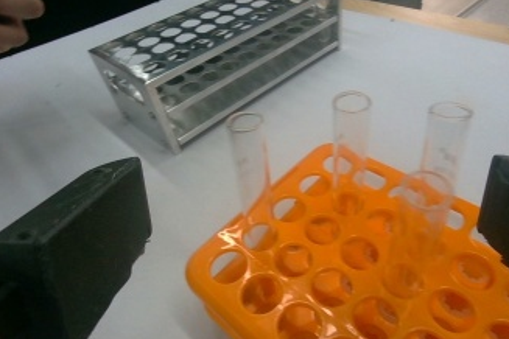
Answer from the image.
Prompt: gripper aperture needed for the test tube near column 352, row 103? Use a full sentence.
Response: In reality, the test tube near column 352, row 103 is 1.4 cm wide.

Prompt: Depth estimate for the test tube near column 352, row 103, please. Use a full sentence.
Response: The z-distance from the camera to the test tube near column 352, row 103 is 13.6 cm.

Prompt: Estimate the true distance between the orange rack near column 285, row 283 and the test tube near column 352, row 103. Use a full sentence.
Response: The vector from the orange rack near column 285, row 283 to the test tube near column 352, row 103 has a length of 8.4 cm.

